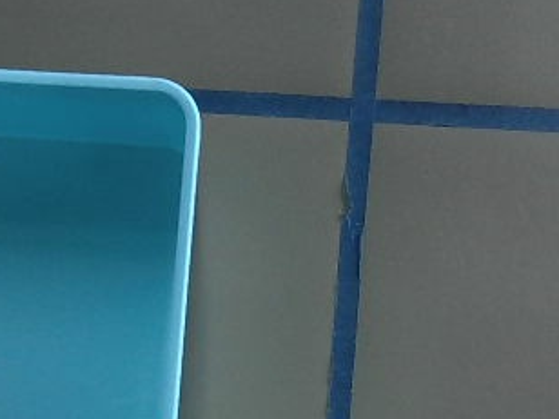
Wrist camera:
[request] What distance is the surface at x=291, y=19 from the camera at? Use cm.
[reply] 37.1
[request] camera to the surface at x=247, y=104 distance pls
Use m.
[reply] 0.369
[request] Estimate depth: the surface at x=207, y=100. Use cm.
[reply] 36.9
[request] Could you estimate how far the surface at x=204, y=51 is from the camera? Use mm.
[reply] 370
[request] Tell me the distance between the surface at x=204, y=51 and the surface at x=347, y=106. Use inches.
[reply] 2.6
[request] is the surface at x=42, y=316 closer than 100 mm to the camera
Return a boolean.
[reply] false
